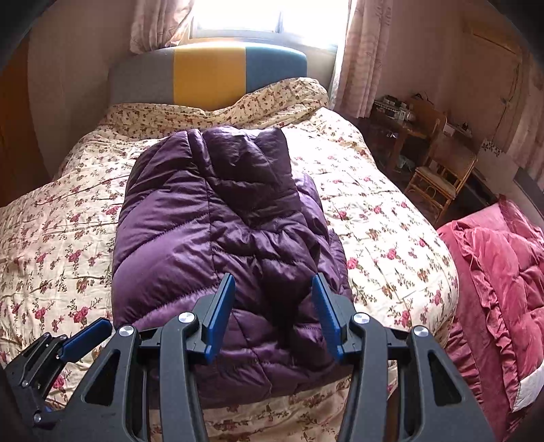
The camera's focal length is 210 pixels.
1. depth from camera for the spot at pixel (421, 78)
Approx. 50.6 in
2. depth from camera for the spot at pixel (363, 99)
Approx. 45.7 in
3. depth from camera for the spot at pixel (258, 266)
Approx. 6.0 in
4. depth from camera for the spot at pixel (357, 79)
Approx. 42.2 in
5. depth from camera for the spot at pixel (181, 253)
Approx. 5.8 in
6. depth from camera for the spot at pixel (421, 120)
Approx. 53.1 in
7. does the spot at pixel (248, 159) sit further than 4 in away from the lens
Yes
